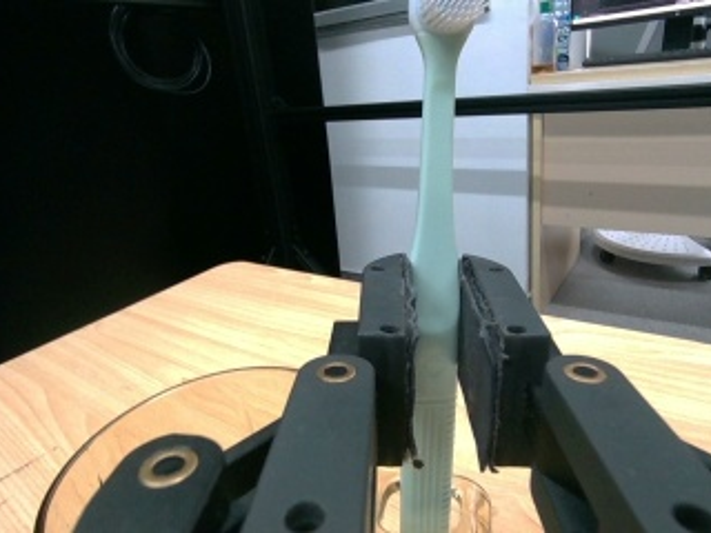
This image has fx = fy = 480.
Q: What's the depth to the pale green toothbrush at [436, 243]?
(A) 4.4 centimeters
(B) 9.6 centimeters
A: B
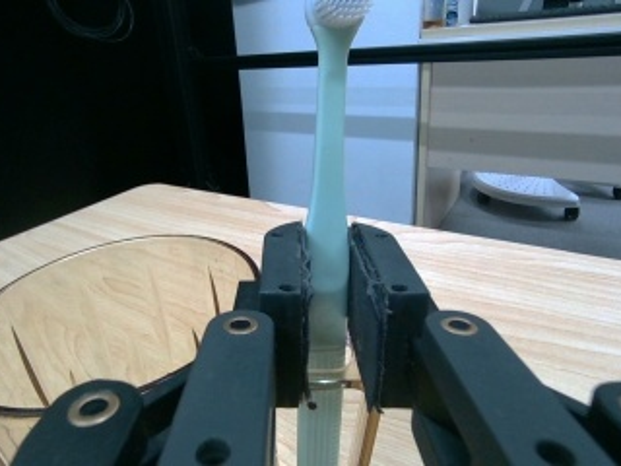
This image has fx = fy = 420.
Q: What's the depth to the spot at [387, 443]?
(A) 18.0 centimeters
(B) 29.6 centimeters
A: A
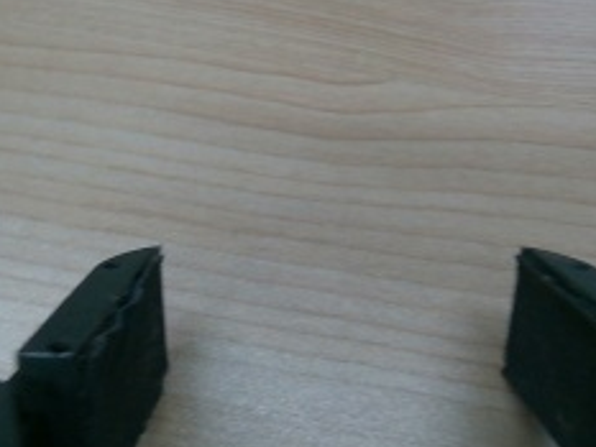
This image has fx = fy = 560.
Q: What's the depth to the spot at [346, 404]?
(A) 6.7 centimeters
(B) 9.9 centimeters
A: B
